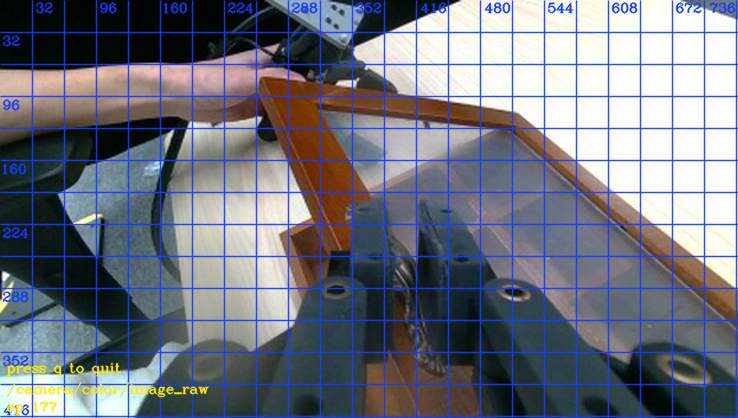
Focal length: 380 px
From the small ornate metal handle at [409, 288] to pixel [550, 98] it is 34 centimetres.
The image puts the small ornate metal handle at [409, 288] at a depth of 11 centimetres.
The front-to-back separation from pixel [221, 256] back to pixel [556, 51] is 8 centimetres.
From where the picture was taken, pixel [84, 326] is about 114 centimetres away.
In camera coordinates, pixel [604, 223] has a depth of 24 centimetres.
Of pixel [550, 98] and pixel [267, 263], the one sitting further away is pixel [550, 98].
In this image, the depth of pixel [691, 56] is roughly 37 centimetres.
